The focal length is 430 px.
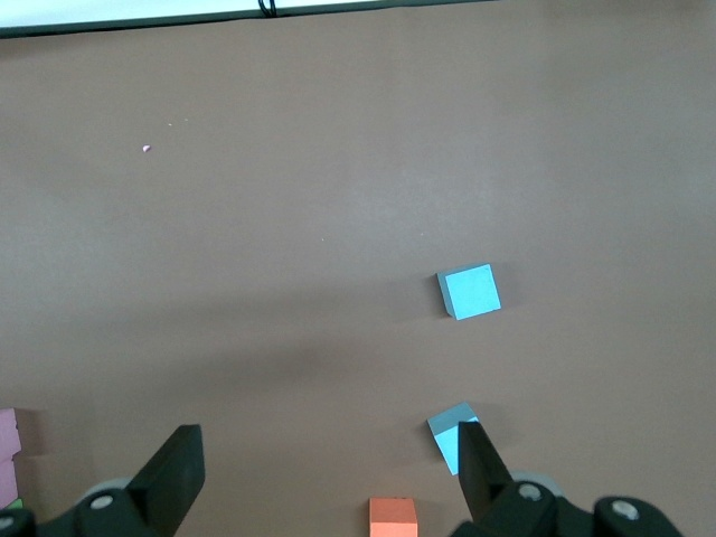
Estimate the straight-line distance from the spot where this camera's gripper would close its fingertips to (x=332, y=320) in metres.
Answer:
0.442

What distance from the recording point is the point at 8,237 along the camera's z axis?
1.950ft

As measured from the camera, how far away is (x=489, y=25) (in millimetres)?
587

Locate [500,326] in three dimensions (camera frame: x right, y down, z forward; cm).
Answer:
(19.7, 7.8, 60.7)

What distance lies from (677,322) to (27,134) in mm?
944

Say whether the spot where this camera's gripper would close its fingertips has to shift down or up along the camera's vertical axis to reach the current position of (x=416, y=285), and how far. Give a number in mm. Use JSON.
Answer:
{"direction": "up", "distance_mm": 38}

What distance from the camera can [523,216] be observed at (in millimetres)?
600

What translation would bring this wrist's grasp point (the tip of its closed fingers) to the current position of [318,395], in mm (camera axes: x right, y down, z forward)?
(-49, 116, 446)

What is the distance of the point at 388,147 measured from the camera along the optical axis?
594 mm

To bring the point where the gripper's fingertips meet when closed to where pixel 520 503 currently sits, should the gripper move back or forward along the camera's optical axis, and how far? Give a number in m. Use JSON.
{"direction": "back", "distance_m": 0.064}

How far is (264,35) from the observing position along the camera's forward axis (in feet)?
1.917

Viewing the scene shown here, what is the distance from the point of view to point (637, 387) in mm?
613

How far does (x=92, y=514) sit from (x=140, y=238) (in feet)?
1.848

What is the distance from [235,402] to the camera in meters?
0.609

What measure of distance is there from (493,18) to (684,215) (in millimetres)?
382

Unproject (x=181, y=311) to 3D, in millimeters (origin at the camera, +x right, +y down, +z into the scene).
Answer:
(-249, 57, 602)

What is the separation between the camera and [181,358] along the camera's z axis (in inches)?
23.81

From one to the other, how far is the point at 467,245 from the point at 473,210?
49mm

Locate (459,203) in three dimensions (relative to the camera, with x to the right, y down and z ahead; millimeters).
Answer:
(136, -93, 598)

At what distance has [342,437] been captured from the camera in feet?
2.010

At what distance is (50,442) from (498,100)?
79.1 cm

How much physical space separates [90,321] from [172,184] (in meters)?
0.226
